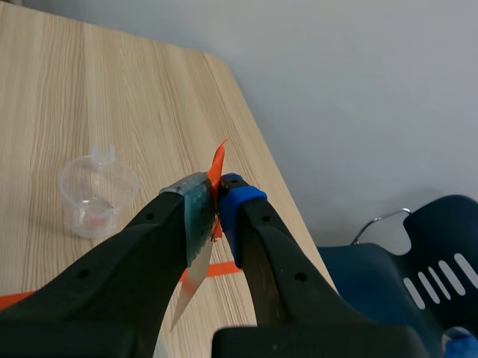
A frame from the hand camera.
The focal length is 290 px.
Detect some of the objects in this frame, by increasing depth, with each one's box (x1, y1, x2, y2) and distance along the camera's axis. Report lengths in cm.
1. clear plastic cup: [58, 146, 139, 239], 44.6 cm
2. dark blue chair: [318, 195, 478, 357], 104.6 cm

